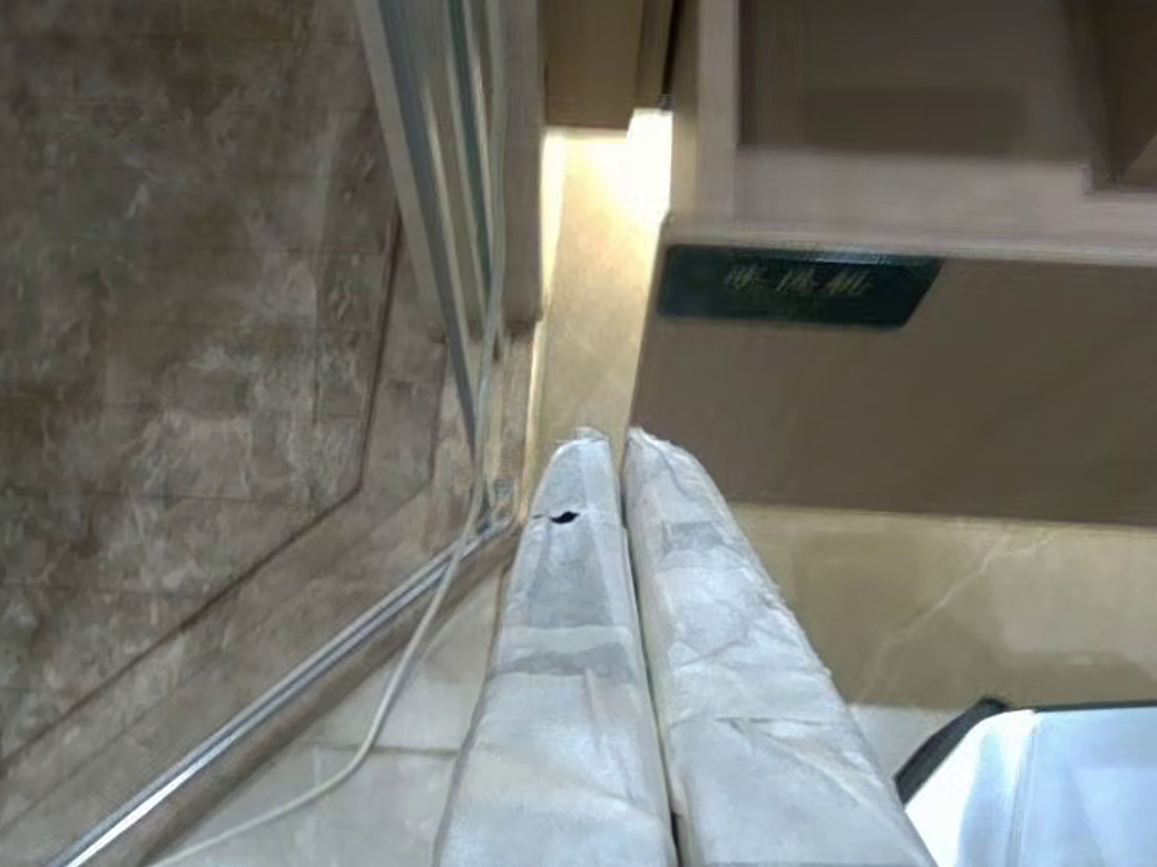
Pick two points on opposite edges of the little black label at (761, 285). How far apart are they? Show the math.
Physical size ~ 9.2 cm
Endpoints: (660, 280), (928, 294)
Size in the image = sqrt((928 - 660)**2 + (294 - 280)**2) = 268 px
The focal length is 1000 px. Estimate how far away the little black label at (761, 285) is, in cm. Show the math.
Distance from the camera = focal length * physical size / size in the image = 1000 * 9.2 / 268 = 34.3 cm
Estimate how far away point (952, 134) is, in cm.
55.2
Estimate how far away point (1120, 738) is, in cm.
42.9
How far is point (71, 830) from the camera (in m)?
0.599
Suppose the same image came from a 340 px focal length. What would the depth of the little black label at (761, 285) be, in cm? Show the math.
Distance from the camera = focal length * physical size / size in the image = 340 * 9.2 / 268 = 11.7 cm
